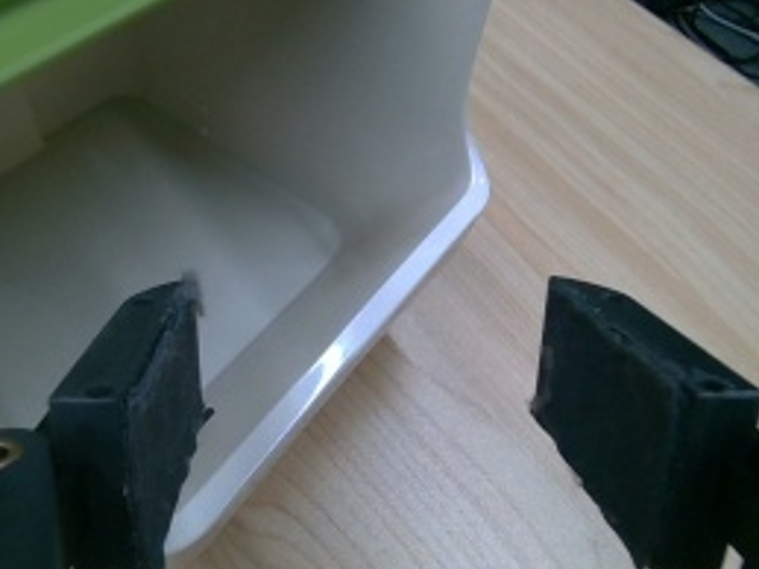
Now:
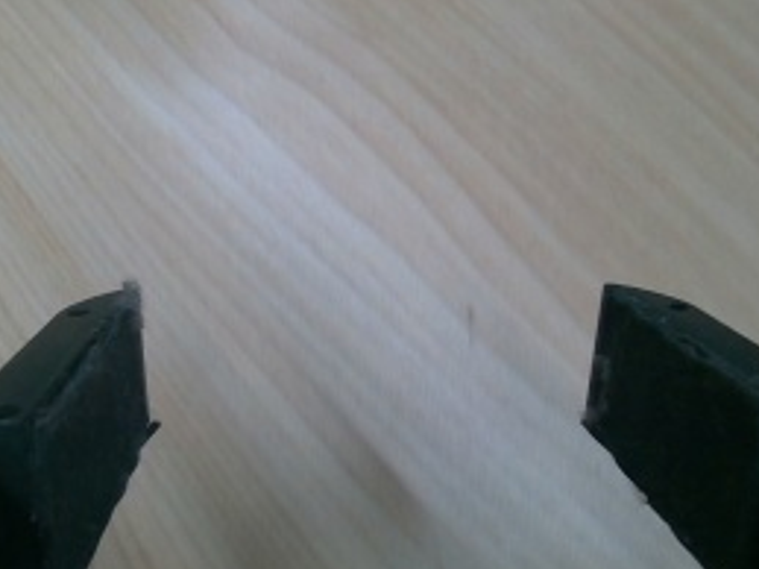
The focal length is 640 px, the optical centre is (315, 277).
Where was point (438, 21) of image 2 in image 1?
out of view
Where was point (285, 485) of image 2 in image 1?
out of view
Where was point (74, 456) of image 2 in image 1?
on the gripper
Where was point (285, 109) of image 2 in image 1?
out of view
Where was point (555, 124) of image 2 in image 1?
out of view
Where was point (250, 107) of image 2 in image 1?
out of view
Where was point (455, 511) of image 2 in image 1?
out of view
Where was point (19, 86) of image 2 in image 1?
out of view
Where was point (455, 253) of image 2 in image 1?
out of view
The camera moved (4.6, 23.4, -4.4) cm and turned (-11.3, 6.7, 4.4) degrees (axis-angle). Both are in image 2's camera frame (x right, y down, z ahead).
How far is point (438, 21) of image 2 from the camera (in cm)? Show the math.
Same point in image 1: out of view, so can't triangulate
Depth ≈ 19.7 cm
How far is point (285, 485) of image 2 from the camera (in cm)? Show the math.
Same point in image 1: out of view, so can't triangulate
Depth ≈ 13.4 cm
